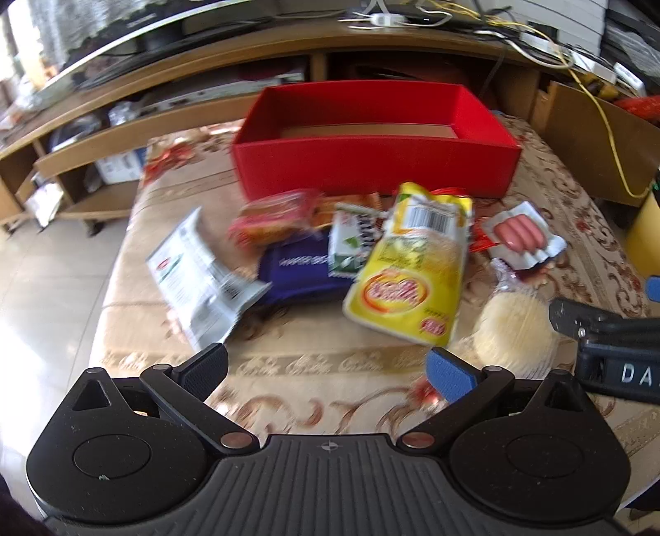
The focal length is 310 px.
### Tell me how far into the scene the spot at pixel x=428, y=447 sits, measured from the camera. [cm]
It's roughly 5.8 cm from the lens.

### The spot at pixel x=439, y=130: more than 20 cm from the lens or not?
yes

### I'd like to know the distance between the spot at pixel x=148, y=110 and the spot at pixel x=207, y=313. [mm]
About 475 mm.

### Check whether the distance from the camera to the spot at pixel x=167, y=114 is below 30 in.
yes

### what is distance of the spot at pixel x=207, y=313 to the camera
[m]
I'd say 0.203 m.

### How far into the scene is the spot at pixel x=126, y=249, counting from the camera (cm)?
Around 28.5 cm.

